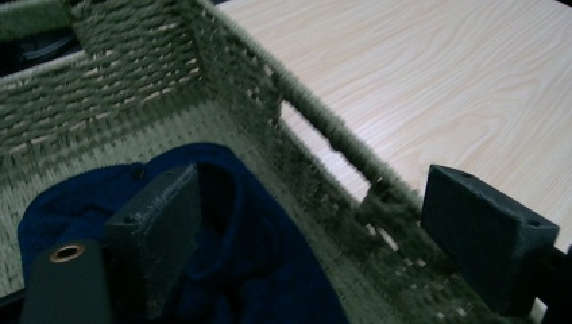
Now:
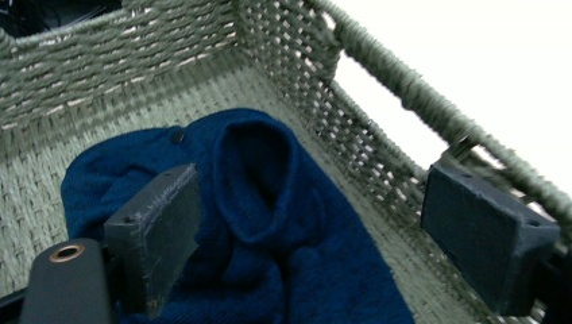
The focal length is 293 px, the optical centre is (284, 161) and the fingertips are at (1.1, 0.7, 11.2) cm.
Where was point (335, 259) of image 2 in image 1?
[285, 288]
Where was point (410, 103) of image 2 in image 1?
[336, 146]
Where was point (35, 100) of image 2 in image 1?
out of view
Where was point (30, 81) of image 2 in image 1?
out of view
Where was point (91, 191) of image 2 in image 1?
[47, 232]
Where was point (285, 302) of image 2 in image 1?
out of view
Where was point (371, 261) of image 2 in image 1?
[320, 288]
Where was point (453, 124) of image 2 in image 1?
[369, 168]
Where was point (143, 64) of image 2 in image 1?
[107, 101]
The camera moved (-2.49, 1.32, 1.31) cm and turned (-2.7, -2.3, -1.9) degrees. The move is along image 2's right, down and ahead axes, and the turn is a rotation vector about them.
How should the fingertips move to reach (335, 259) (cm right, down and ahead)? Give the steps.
Match in image 1: (285, 288)
Lens distortion: small
With the camera's turn undone = (285, 288) rotated by (2.7, 2.3, 1.9) degrees = (293, 272)
Shift in x = 293 - 335 = -42 px
Pixels from centre = 293 - 284 = 9 px
Depth = (focal length * move right - pixels from centre * move ahead) / shift = (293 * (-2.49) - 9 * 1.31) / (-42) = (-729.57 - 11.79) / (-42) = -741.36 / (-42) = 17.7 cm
Right of the camera = (x - centre x) * depth / focal length = (335 - 284) * 17.7 / 293 = 3.1 cm
Down from the camera = (y - centre y) * depth / focal length = (259 - 161) * 17.7 / 293 = 5.9 cm
From the fingertips = (right, down, depth) - fingertips = (3.1, 5.9, 17.7) - (1.1, 0.7, 11.2) = (2.0, 5.2, 6.5) cm
Between the fingers? no
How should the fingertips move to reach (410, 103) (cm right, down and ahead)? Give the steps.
Match in image 1: (336, 146)
Lens distortion: small
With the camera's turn undone = (336, 146) rotated by (2.7, 2.3, 1.9) degrees = (349, 134)
Shift in x = 349 - 410 = -61 px
Pixels from centre = 349 - 284 = 65 px
Depth = (focal length * move right - pixels from centre * move ahead) / shift = (293 * (-2.49) - 65 * 1.31) / (-61) = (-729.57 - 85.15) / (-61) = -814.72 / (-61) = 13.4 cm
Right of the camera = (x - centre x) * depth / focal length = (410 - 284) * 13.4 / 293 = 5.8 cm
Down from the camera = (y - centre y) * depth / focal length = (103 - 161) * 13.4 / 293 = -2.7 cm
From the fingertips = (right, down, depth) - fingertips = (5.8, -2.7, 13.4) - (1.1, 0.7, 11.2) = (4.7, -3.4, 2.2) cm
Between the fingers? no
